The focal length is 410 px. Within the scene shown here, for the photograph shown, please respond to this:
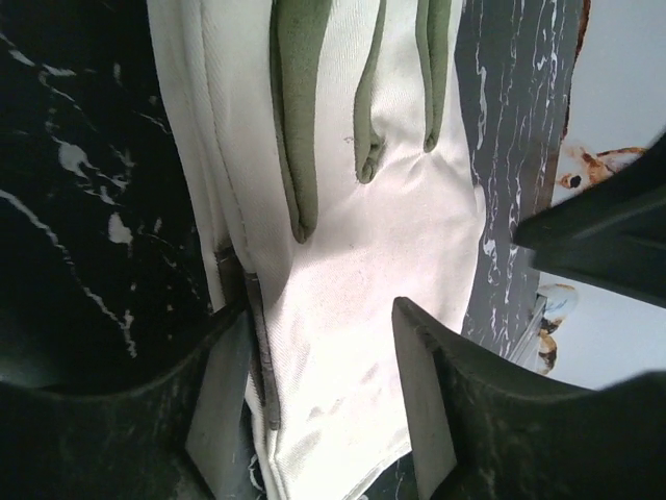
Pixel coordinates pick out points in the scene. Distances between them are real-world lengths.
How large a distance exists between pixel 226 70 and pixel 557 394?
0.101m

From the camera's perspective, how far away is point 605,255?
17.4 centimetres

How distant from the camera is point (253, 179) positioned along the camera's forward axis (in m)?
0.121

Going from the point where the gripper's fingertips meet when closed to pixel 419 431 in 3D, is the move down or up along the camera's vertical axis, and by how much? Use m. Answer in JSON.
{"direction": "down", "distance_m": 0.028}

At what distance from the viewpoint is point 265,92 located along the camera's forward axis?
116 millimetres

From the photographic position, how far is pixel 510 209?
365 millimetres

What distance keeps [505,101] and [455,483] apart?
0.918 feet

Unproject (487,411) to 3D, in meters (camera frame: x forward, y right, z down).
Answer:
(0.061, 0.025, 0.024)

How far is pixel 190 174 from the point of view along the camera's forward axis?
121 mm

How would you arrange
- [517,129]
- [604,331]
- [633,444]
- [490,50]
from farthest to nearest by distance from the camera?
[604,331] > [517,129] > [490,50] > [633,444]

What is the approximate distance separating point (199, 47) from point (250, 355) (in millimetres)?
95

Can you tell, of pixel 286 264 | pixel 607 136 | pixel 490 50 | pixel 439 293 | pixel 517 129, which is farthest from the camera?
pixel 607 136

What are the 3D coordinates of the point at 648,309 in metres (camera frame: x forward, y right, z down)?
(0.532, 0.427, 0.074)

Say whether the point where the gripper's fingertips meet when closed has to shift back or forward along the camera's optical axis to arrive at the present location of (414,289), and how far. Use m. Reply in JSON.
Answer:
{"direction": "forward", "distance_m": 0.057}

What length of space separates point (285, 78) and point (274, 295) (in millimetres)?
67

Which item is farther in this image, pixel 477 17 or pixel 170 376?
pixel 477 17

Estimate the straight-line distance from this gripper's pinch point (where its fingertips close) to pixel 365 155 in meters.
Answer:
0.058

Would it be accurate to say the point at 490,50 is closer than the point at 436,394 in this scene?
No

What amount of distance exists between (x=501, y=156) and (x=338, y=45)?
0.749 ft

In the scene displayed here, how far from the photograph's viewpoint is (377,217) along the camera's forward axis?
0.169 m

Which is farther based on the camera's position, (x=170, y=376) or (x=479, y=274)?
(x=479, y=274)

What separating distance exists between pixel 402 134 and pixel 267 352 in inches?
3.89

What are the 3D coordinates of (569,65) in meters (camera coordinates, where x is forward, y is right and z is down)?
(0.384, 0.233, -0.180)

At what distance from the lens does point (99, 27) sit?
95 mm

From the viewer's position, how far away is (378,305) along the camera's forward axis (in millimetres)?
187

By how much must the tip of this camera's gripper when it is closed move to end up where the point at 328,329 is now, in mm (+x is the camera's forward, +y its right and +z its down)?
(16, 2, 12)

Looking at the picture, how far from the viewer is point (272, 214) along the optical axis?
127mm
